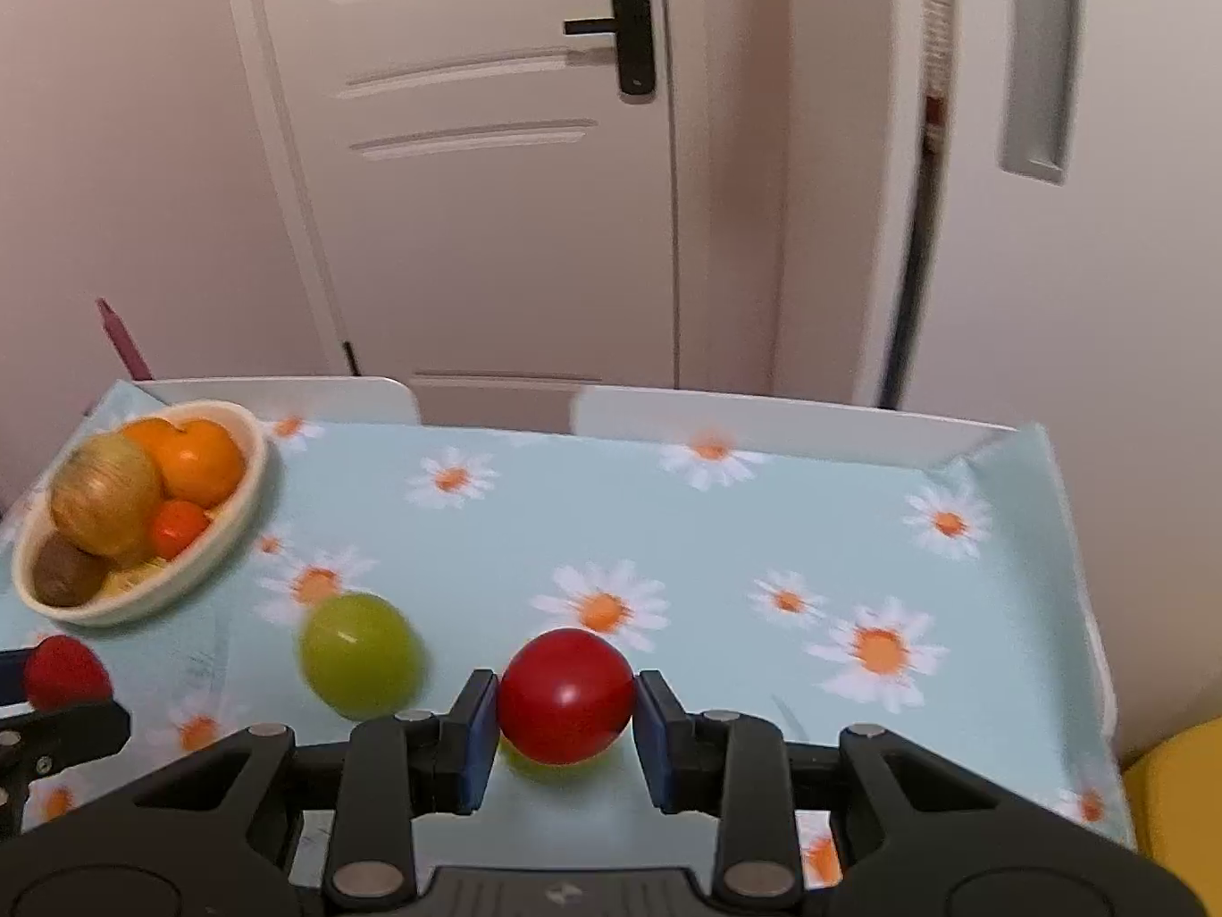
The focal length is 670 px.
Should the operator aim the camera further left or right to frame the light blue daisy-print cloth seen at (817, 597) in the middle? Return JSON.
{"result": "right"}
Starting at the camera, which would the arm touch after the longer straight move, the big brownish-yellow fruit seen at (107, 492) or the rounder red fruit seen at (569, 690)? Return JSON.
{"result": "the big brownish-yellow fruit"}
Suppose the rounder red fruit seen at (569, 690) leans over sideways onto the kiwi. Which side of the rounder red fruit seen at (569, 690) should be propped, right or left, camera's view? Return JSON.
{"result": "left"}
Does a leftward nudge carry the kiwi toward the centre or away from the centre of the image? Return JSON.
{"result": "away from the centre"}
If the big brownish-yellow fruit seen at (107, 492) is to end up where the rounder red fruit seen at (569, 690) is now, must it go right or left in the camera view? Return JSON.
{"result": "right"}
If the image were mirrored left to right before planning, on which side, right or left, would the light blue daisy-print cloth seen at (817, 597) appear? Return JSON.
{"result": "left"}
